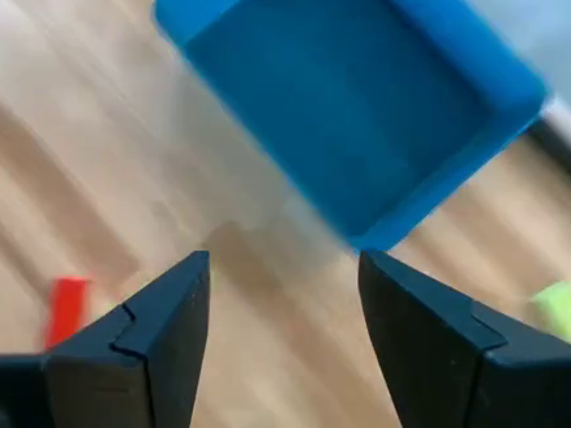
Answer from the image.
If I push the red block at (72, 285) from its right side, will it move toward the centre or away from the centre of the photo?
Answer: away from the centre
If someone looks at this photo as it is, which side, right or left, should they search for the red block at (72, 285)?
Answer: left
